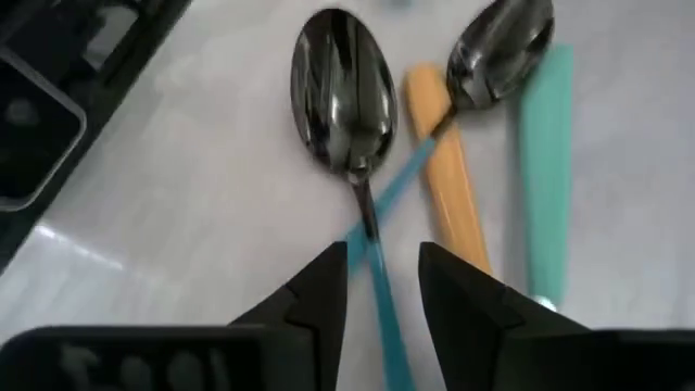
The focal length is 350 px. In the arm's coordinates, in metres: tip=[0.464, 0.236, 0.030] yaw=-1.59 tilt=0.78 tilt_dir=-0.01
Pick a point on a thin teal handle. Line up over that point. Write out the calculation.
Thin teal handle: at (387, 293)
Spot straight below the gripper: (381, 270)
Gap right in the picture ≈ 0.002 m
Gap up in the picture ≈ -0.008 m
Picture right, in the arm's axes = (cos(yaw), sin(yaw)) = (cos(-1.59), sin(-1.59)) = (-0.019, -1.000)
Picture up, in the arm's axes = (-sin(yaw), cos(yaw)) = (1.000, -0.019)
Move = gap right * picture right + gap up * picture up = 0.002 * (-0.019, -1.000) + (-0.008) * (1.000, -0.019) = (-0.008, -0.002) m
New position = tip + move = (0.464, 0.236) + (-0.008, -0.002) = (0.456, 0.234) m
Distance to move = sqrt((-0.008)^2 + (-0.002)^2) = 0.008 m
Lined up already (within 0.02 m)? 0.008 < 0.02, so yes
